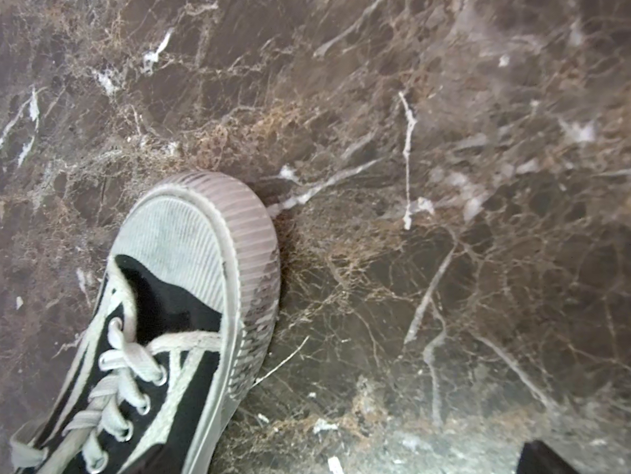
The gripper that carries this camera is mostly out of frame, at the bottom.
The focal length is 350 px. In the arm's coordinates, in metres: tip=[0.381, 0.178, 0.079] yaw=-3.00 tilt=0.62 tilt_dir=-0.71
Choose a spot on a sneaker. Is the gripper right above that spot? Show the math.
Sneaker: pixel (174, 342)
Going straight down, the gripper lands at: (408, 381)
Offset right in the image ≈ -0.094 m
Offset up in the image ≈ 0.016 m
Image right, in the arm's axes = (cos(yaw), sin(yaw)) = (cos(-3.00), sin(-3.00)) = (-0.990, -0.141)
Image up, in the arm's axes = (-sin(yaw), cos(yaw)) = (0.141, -0.990)
Move = offset right × image right + offset up × image up = -0.094 × (-0.990, -0.141) + 0.016 × (0.141, -0.990) = (0.095, -0.003) m
Target = tip + move = (0.381, 0.178) + (0.095, -0.003) = (0.476, 0.175) m
Length of the move = √(0.095² + (-0.003)²) = 0.095 m
Lined up (within 0.02 m)? 0.095 ≥ 0.02, so no
